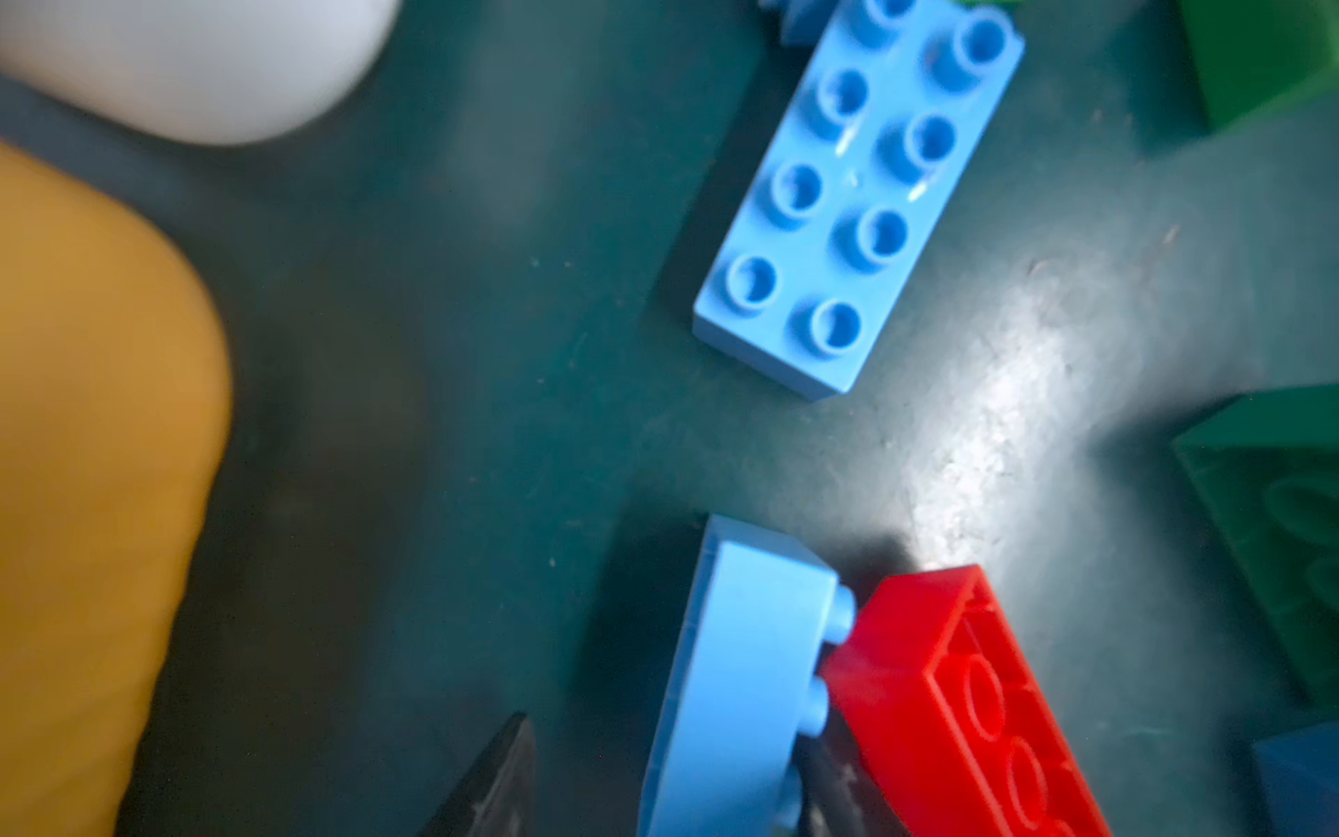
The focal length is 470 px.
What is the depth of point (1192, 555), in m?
0.102
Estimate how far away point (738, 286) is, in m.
0.089
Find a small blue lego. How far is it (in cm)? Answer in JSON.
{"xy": [913, 65], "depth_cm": 8.5}
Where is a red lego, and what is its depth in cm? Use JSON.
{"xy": [932, 687], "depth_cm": 7.5}
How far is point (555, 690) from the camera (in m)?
0.110
